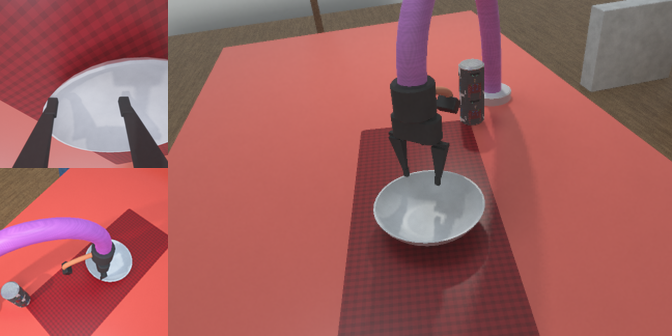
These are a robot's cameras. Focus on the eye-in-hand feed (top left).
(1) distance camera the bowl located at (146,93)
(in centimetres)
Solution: Roughly 17.8 centimeters.
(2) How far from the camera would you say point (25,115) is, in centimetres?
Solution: It's 22.1 centimeters away.
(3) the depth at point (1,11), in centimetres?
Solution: It's 11.1 centimeters away.
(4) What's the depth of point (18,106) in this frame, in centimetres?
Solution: I'd say 20.0 centimeters.
